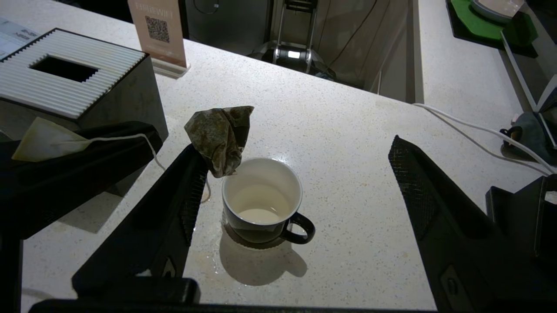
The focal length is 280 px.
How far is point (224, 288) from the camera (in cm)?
33.8
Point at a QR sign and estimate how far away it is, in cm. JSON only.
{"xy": [157, 26], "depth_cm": 50.7}
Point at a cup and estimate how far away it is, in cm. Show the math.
Pixel: (262, 190)
Edge pixels: (268, 158), (268, 241)
Span in pixels = 241 - 158 = 83 px
True span ≈ 9.9 cm
Depth = focal length · true span / span in pixels = 280 · 9.9 / 83 = 33.4 cm
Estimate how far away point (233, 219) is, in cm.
31.0
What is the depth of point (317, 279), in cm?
35.8
